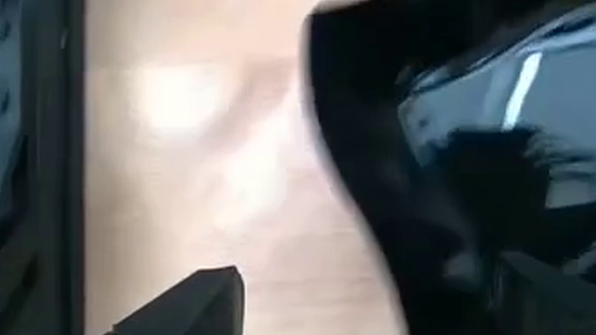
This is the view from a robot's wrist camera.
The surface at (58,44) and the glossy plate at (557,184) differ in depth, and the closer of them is the glossy plate at (557,184).
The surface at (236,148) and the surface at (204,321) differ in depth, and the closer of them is the surface at (204,321).
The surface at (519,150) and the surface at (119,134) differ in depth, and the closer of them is the surface at (519,150).
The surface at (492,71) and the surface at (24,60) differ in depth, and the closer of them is the surface at (492,71).
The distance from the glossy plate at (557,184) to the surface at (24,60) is 6 in.
